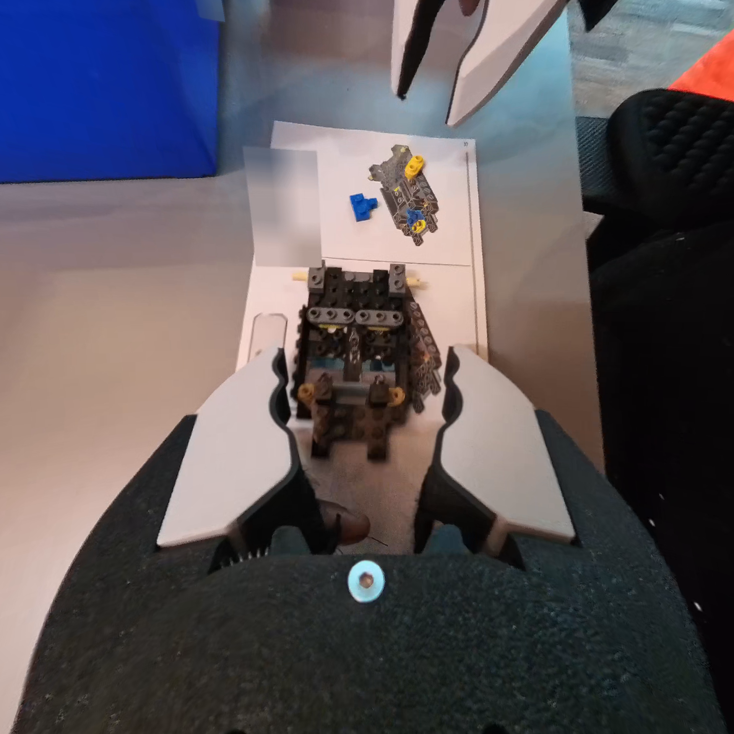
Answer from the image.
Estimate the distance from the camera to the white printed instruction sheet seen at (445, 302). Report lengths in mm. Leave out the unit.
167
Let me know whether the grey tabletop seen at (119, 357) is farther from the camera than 100 mm. Answer yes or no.
Yes.
What distance separates the white printed instruction sheet seen at (445, 302) from the grey tabletop seen at (119, 357) (mm)? Leave out the unit.
169
What distance is the black-and-grey studded lego build seen at (353, 349) from the camera at (mm)? Leave out the unit.
147
what depth is the point at (161, 679) at
Report lengths in mm. Leave out the unit.
41
